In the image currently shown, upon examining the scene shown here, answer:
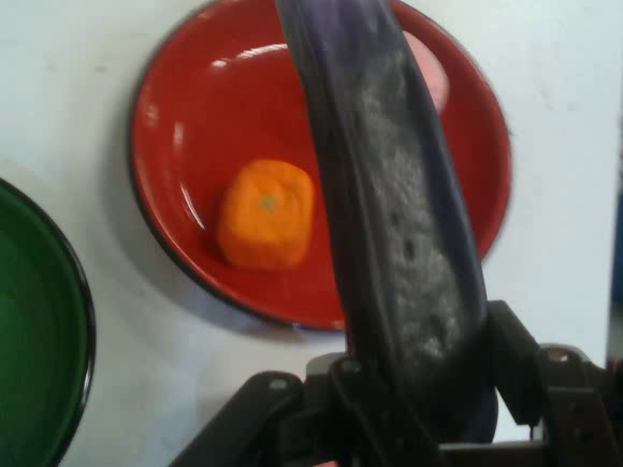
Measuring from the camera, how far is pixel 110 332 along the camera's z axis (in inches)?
14.66

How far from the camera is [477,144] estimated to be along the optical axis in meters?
0.441

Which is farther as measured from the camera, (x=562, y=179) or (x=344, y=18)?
(x=562, y=179)

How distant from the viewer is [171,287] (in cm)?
38.7

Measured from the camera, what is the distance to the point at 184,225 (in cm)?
38.7

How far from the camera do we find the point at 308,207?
14.50 inches

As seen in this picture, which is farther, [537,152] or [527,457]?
[537,152]

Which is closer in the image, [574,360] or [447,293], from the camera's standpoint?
[574,360]

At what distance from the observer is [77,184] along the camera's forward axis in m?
0.395

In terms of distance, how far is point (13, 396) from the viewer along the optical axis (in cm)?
35.0

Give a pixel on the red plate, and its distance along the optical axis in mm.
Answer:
[182,146], 409 mm

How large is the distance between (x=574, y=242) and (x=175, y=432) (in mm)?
292

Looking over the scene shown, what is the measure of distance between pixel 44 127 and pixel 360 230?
30.4 cm

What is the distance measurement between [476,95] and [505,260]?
11.4cm

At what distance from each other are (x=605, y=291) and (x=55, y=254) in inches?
13.86

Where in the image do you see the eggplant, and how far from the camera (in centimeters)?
[396,220], 16.5 centimeters

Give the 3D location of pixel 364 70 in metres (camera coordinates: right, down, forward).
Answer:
(0.014, -0.043, 0.169)

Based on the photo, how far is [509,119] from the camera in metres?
0.476

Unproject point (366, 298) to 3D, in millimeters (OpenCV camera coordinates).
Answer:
(14, 16, 162)

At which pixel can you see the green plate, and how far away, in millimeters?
(10, 326), 360 millimeters

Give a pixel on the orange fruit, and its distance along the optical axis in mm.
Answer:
[267, 214], 361 mm
